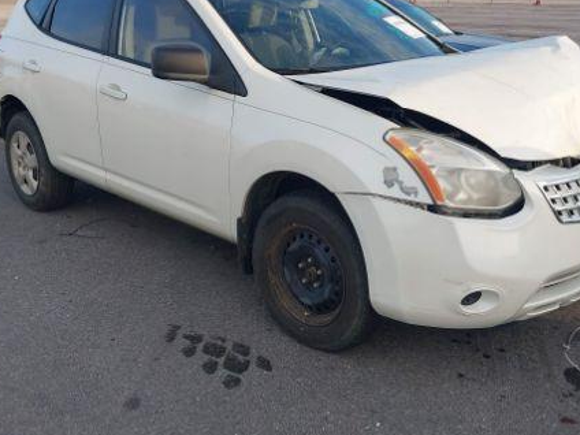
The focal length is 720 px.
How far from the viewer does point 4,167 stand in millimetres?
7062

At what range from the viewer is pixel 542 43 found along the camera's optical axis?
4.14 meters

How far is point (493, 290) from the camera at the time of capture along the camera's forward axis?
116 inches

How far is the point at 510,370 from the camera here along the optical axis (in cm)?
335

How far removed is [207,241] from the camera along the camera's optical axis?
16.3 ft

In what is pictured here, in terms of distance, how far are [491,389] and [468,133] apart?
113 cm

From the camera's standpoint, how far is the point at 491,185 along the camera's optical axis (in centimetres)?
297

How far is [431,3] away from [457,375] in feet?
141

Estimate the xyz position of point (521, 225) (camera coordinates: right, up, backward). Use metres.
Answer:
(0.94, -0.03, -2.94)

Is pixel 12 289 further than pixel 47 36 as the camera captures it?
No

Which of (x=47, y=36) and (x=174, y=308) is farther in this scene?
(x=47, y=36)

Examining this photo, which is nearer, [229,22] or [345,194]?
[345,194]

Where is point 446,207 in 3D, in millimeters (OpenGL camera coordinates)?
(630, 42, -2916)

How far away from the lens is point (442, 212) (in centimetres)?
291

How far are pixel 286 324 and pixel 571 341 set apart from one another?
1398 millimetres

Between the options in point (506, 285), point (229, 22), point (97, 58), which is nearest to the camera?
point (506, 285)

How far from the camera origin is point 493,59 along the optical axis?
3.69 metres

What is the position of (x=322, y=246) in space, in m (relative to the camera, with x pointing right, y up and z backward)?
(0.15, -0.13, -3.35)

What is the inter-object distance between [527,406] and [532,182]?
0.94 m

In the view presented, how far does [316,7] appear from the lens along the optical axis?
426 cm

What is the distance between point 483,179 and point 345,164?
0.57m

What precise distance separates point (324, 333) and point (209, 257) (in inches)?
57.7

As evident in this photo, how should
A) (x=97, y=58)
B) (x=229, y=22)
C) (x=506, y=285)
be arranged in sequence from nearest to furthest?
(x=506, y=285) → (x=229, y=22) → (x=97, y=58)
